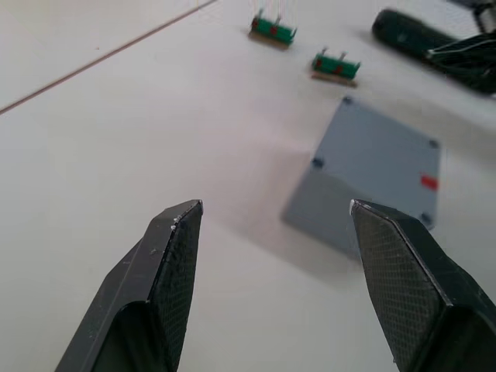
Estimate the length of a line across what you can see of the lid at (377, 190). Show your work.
True size ≈ 6.9 cm
Endpoints: (314, 157), (434, 220)
Apparent size = √((434 - 314)² + (220 - 157)²) = 136 px
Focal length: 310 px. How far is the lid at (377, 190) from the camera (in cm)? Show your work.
Depth = focal length × true size / apparent size = 310 × 6.9 / 136 = 15.7 cm
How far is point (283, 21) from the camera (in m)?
0.350
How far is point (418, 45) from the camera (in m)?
0.371
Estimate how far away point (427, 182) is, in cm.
16.8
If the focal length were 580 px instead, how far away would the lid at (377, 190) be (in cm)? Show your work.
Depth = focal length × true size / apparent size = 580 × 6.9 / 136 = 29.4 cm
